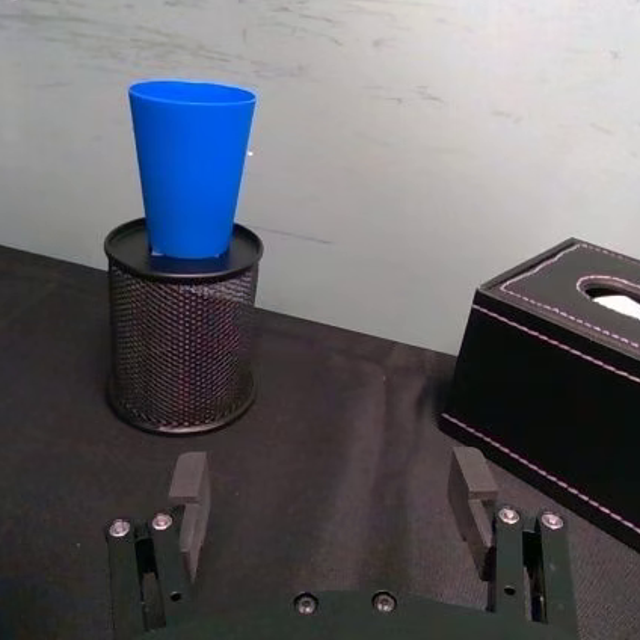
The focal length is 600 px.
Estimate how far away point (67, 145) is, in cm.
77.3
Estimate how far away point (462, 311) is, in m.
0.68
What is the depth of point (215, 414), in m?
0.33
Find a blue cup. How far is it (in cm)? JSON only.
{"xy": [190, 126], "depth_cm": 26.0}
